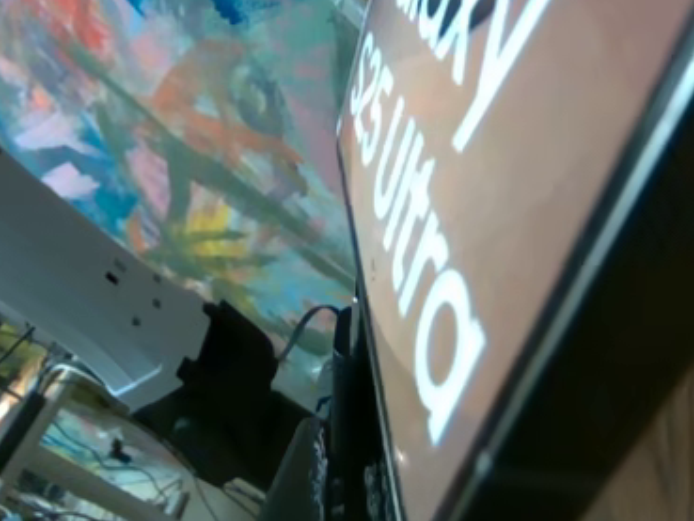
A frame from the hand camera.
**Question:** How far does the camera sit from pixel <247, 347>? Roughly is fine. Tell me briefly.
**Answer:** Maybe 39 centimeters.

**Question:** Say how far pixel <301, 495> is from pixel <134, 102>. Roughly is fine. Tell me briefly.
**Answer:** Roughly 109 centimeters.

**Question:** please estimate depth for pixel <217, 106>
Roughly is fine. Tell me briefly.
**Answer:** The depth is 100 centimeters.

